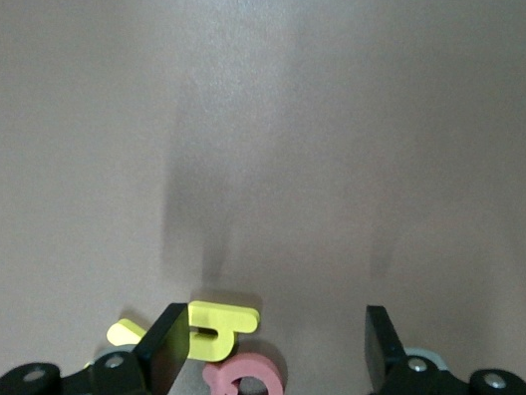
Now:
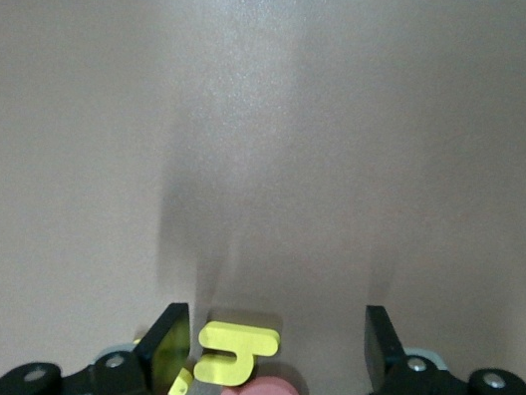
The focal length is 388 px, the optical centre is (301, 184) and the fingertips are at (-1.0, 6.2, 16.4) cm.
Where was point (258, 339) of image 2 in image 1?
[239, 317]
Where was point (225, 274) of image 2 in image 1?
[220, 264]
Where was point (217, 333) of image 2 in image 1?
[200, 312]
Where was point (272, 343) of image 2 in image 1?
[252, 321]
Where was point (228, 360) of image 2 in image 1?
[210, 337]
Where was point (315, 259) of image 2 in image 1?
[307, 251]
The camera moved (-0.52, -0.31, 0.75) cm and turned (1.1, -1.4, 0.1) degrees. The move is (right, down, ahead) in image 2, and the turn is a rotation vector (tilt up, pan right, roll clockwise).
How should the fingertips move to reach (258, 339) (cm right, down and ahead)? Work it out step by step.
In image 1: (239, 317)
Lens distortion: small
With the camera's turn undone = (239, 317) rotated by (-1.1, 1.4, -0.1) degrees = (249, 325)
Disparity in y = 325 - 339 = -14 px
Pixels from centre = 325 - 184 = 141 px
Depth = (focal length * move down - pixels from centre * move ahead) / disparity = (388 * (-0.31) - 141 * 0.75) / (-14) = (-120.28 - 105.75) / (-14) = -226.03 / (-14) = 16.1 cm
Right of the camera = (x - centre x) * depth / focal length = (258 - 301) * 16.1 / 388 = -1.8 cm
Down from the camera = (y - centre y) * depth / focal length = (339 - 184) * 16.1 / 388 = 6.4 cm
Offset = (right, down, depth) - fingertips = (-1.8, 6.4, 16.1) - (-1.0, 6.2, 16.4) = (-0.8, 0.2, -0.3) cm
If I closed now, would that point be between the fingertips? yes
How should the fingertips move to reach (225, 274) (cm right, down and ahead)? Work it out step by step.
In image 1: (220, 264)
Lens distortion: small
With the camera's turn undone = (220, 264) rotated by (-1.1, 1.4, -0.1) degrees = (230, 272)
Disparity in x = 230 - 225 = 5 px, too small to triangulate
Estimated depth ≈ 16.9 cm
Right of the camera = (x - centre x) * depth / focal length = (225 - 301) * 16.9 / 388 = -3.3 cm
Down from the camera = (y - centre y) * depth / focal length = (274 - 184) * 16.9 / 388 = 3.9 cm
Offset = (right, down, depth) - fingertips = (-3.3, 3.9, 16.9) - (-1.0, 6.2, 16.4) = (-2.3, -2.3, 0.5) cm
If I closed now, would that point be between the fingertips? no
